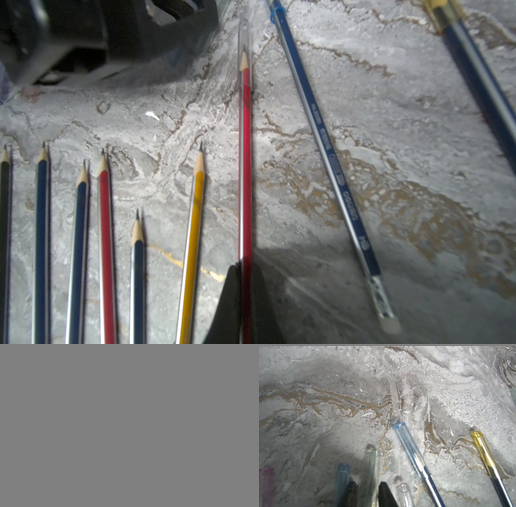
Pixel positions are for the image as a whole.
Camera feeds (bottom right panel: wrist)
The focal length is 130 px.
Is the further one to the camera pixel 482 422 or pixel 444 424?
pixel 482 422

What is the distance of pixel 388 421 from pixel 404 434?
1.7cm

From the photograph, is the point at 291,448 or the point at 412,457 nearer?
the point at 291,448

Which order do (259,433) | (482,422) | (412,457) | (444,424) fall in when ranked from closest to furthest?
(259,433) < (412,457) < (444,424) < (482,422)

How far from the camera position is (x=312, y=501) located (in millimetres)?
85

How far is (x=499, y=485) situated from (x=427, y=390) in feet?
0.386

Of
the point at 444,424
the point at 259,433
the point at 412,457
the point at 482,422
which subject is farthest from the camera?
the point at 482,422

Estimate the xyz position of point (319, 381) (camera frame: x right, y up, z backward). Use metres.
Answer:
(-0.051, 0.032, -0.093)

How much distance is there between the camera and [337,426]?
96mm

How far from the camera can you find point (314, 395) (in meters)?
0.091

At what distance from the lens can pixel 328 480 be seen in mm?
90

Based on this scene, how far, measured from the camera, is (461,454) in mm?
149

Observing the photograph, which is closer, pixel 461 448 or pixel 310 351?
pixel 310 351

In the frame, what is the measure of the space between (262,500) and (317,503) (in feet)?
0.104

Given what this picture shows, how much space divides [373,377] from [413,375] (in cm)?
4.3

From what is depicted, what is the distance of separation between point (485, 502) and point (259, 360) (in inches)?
8.98

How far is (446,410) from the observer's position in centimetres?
14.7

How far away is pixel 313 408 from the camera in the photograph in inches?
3.52

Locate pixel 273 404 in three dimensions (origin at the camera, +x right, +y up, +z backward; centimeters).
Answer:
(-7.6, 1.4, -7.8)

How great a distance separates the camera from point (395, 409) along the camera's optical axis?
0.395 ft

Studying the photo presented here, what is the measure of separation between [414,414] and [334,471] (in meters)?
0.082

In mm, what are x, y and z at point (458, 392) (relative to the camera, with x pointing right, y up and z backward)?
(77, 36, -158)

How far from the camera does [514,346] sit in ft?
0.737
